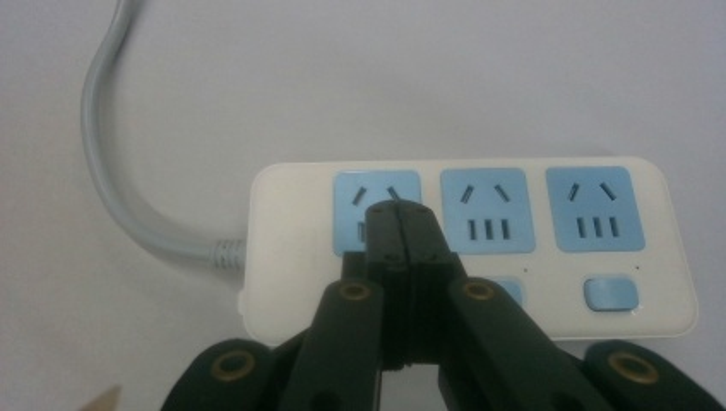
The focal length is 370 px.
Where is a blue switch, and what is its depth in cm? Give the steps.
Position in the image: (612, 291)
Opposite edges: (584, 293), (637, 293)
Size in pixels = 637 - 584 = 53 px
Real size ~ 1.9 cm
Distance from the camera = focal length * real size / size in pixels = 370 * 1.9 / 53 = 13.3 cm
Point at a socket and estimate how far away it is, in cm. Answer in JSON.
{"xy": [355, 213], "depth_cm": 14.3}
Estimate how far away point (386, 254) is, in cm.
8.4
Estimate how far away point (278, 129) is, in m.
0.186
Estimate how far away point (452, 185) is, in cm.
14.6
